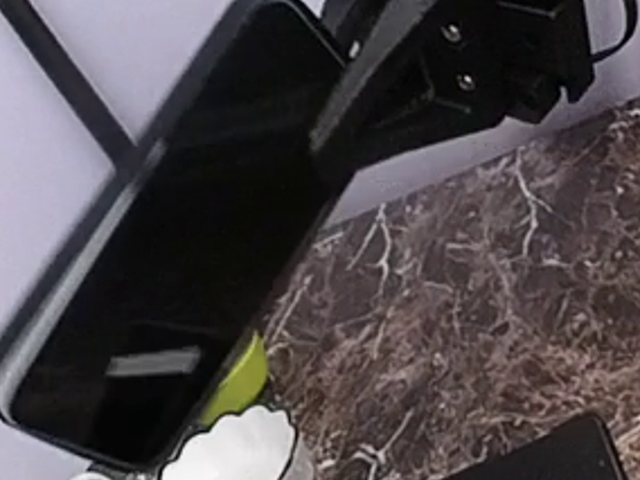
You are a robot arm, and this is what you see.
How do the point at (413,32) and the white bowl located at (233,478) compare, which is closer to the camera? The point at (413,32) is closer to the camera.
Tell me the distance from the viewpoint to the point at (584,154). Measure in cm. Roughly 72.4 cm.
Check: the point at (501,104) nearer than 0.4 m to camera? yes
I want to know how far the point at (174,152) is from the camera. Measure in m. Roughly 0.214 m.
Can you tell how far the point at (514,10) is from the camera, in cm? Close to 24.7 cm.
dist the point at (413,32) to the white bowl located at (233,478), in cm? roughly 47.0 cm
